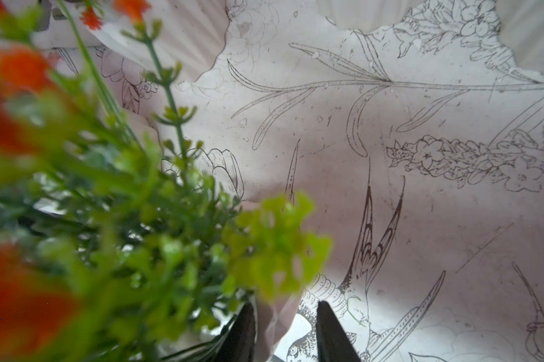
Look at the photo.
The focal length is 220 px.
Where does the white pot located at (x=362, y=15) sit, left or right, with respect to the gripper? right
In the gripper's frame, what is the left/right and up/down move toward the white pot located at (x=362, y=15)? right 5.5 cm and up 12.3 cm
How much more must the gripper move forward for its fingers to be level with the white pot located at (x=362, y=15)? 13.1 cm
